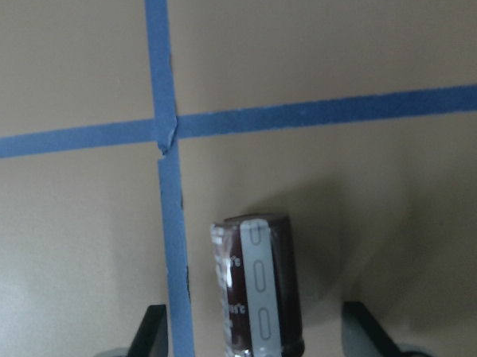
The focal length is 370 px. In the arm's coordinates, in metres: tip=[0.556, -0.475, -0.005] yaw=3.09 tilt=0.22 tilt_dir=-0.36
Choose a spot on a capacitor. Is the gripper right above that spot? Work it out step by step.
Capacitor: pixel (255, 290)
Going straight down, the gripper lands at: (252, 319)
Error right in the image ≈ 0.006 m
Error up in the image ≈ 0.024 m
Image right, in the arm's axes = (cos(yaw), sin(yaw)) = (cos(3.09), sin(3.09)) = (-0.999, 0.052)
Image up, in the arm's axes = (-sin(yaw), cos(yaw)) = (-0.052, -0.999)
Move = error right · image right + error up · image up = 0.006 · (-0.999, 0.052) + 0.024 · (-0.052, -0.999) = (-0.007, -0.024) m
Goal = tip + move = (0.556, -0.475) + (-0.007, -0.024) = (0.549, -0.499) m
Distance to move = √((-0.007)² + (-0.024)²) = 0.025 m
Lined up (within 0.02 m)? 0.025 ≥ 0.02, so no
